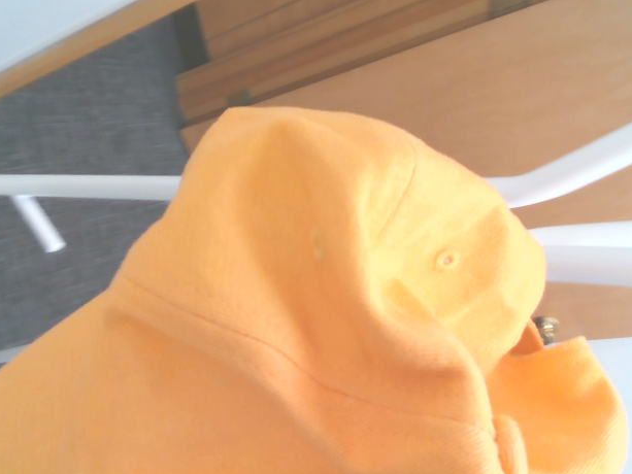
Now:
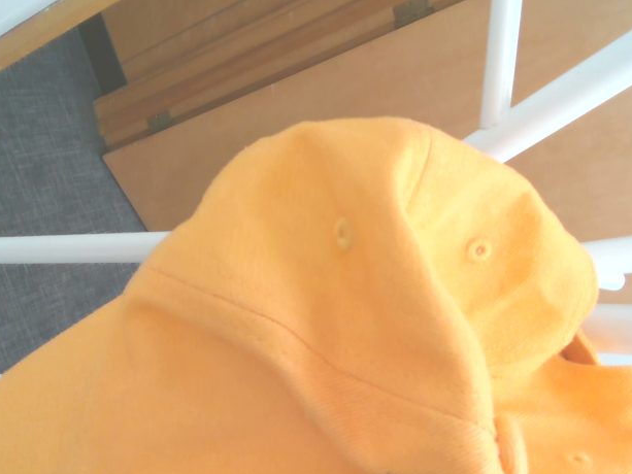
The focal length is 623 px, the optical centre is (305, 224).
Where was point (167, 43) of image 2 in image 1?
[253, 23]
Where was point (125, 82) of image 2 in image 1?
[208, 60]
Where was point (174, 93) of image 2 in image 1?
[256, 72]
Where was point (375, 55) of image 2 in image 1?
[465, 45]
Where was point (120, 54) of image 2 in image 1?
[205, 31]
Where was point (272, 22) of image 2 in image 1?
[361, 6]
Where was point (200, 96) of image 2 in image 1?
[281, 77]
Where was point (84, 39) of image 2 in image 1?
[171, 15]
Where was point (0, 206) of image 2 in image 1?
[85, 169]
